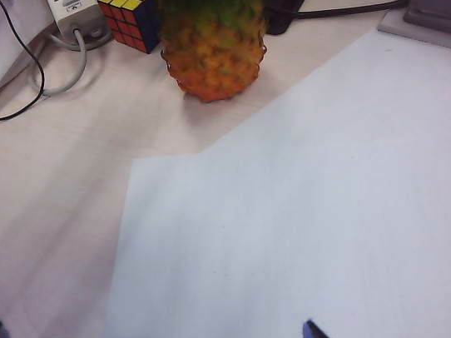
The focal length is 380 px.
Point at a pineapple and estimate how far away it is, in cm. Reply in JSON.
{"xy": [213, 21], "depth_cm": 30.5}
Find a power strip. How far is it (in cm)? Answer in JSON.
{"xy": [74, 11], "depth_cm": 45.0}
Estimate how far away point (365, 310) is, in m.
0.265
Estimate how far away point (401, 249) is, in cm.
28.0
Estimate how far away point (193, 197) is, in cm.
34.1
